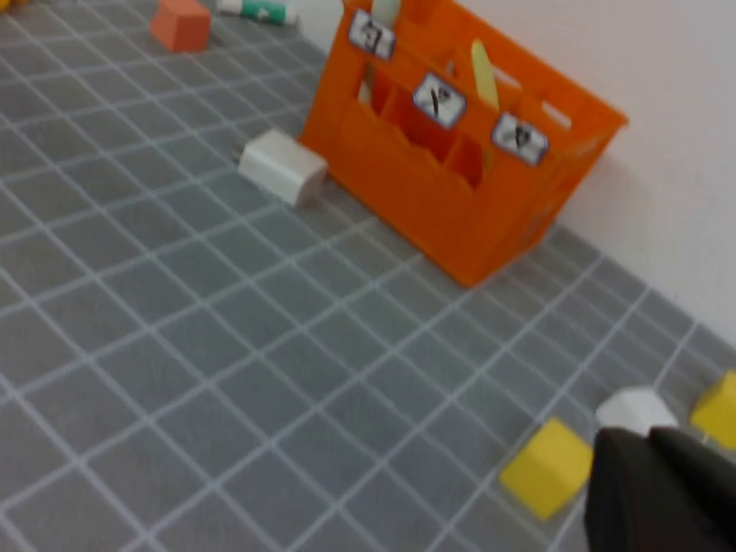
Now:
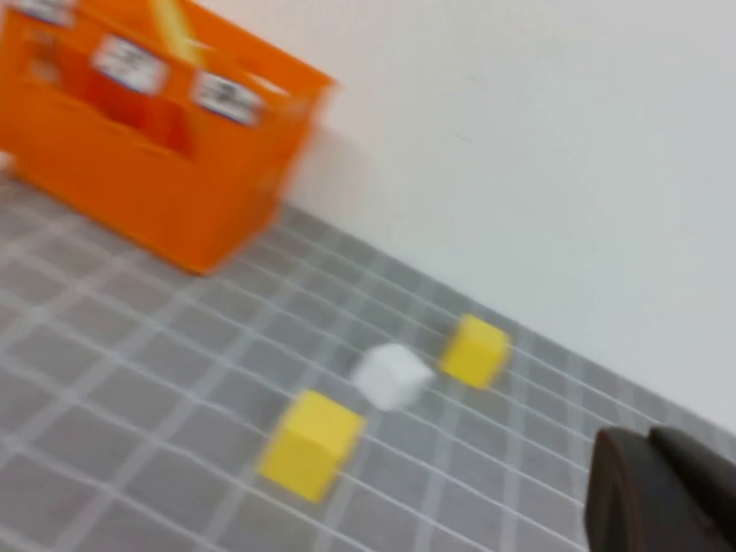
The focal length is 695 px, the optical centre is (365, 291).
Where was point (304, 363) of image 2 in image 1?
[550, 388]
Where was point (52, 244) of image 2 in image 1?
[356, 244]
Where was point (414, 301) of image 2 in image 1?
[670, 344]
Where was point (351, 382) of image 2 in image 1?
[595, 417]
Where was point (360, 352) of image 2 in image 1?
[606, 387]
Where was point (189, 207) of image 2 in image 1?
[470, 227]
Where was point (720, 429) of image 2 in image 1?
out of view
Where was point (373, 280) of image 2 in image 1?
[630, 315]
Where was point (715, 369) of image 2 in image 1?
out of view
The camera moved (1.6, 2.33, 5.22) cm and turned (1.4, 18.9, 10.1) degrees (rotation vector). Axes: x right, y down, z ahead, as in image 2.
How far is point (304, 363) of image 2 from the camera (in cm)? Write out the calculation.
Match in image 1: (550, 388)
Lens distortion: small
With the camera's turn undone = (550, 388) rotated by (-1.4, -18.9, -10.1) degrees = (333, 389)
Parallax in x = 333 − 304 = 29 px
Pixels from centre = 333 − 365 = -32 px
Depth = (focal length × move right − pixels from centre × move ahead) / parallax = (695 × 1.6 − (-32) × 5.22) / 29 = (1112 − (-167.04)) / 29 = 1279.04 / 29 = 44.1 cm
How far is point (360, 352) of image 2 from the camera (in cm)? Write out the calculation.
Match in image 1: (606, 387)
Lens distortion: small
With the camera's turn undone = (606, 387) rotated by (-1.4, -18.9, -10.1) degrees = (383, 376)
Parallax in y = 376 − 352 = 24 px
Pixels from centre = 376 − 291 = 85 px
Depth = (focal length × move down − pixels from centre × move ahead) / parallax = (695 × 2.33 − 85 × 5.22) / 24 = (1619.35 − 443.7) / 24 = 1175.65 / 24 = 49.0 cm
